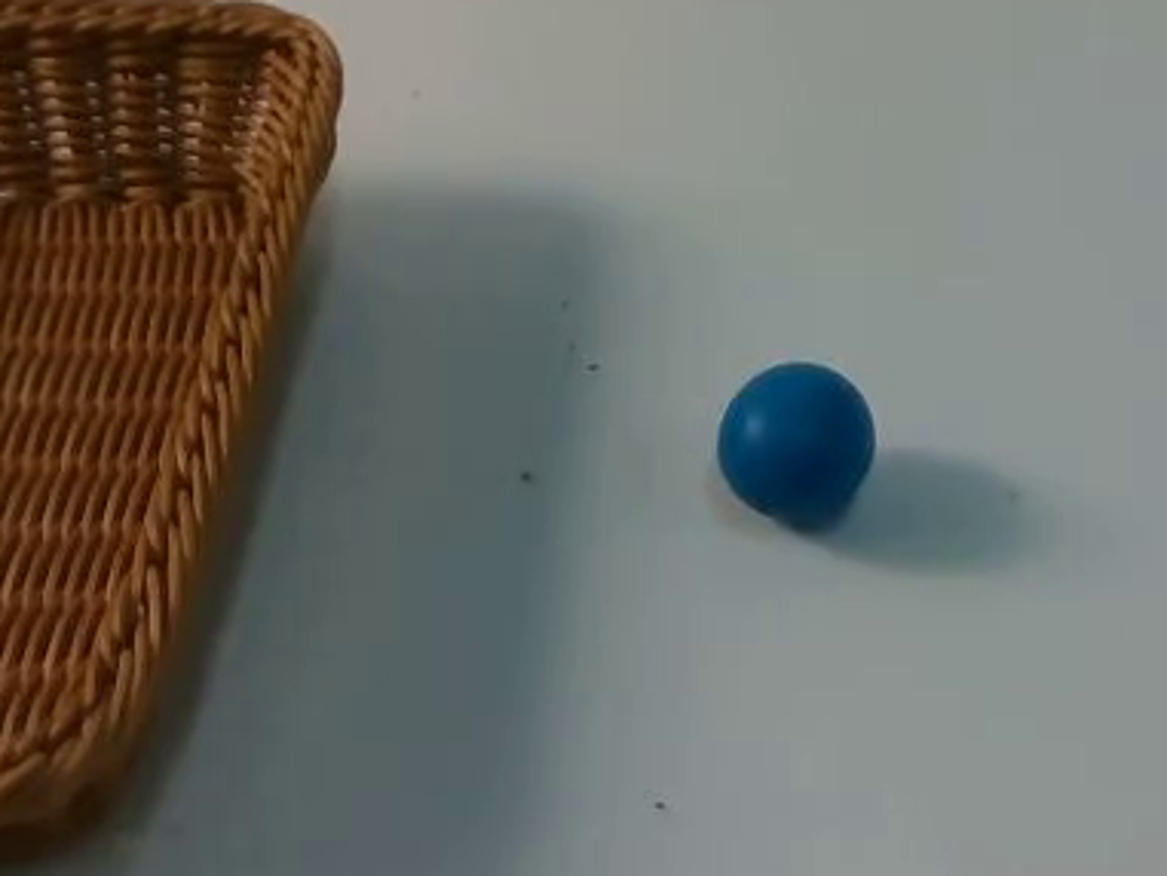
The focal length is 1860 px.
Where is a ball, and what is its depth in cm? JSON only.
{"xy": [797, 430], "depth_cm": 49.7}
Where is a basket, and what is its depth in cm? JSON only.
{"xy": [7, 215], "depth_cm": 60.3}
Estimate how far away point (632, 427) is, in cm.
55.0
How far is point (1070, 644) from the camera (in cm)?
49.4
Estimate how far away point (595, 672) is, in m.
0.490
